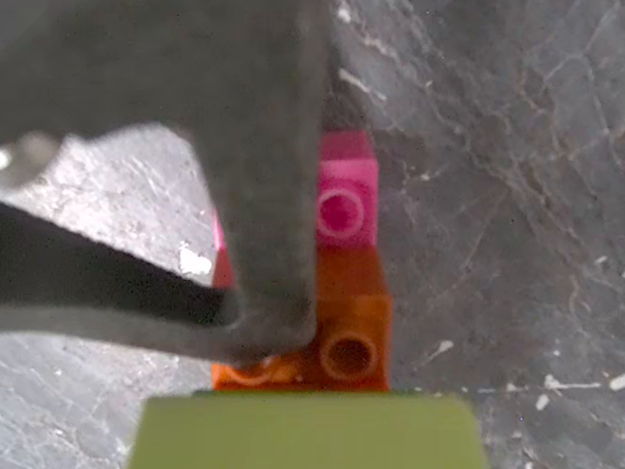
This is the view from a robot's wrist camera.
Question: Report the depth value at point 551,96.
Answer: 5.2 inches

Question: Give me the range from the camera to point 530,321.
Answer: 6.1 inches

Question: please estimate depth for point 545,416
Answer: 6.6 inches

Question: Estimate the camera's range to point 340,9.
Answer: 4.9 inches

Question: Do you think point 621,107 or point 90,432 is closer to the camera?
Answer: Point 621,107

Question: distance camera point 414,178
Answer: 5.5 inches

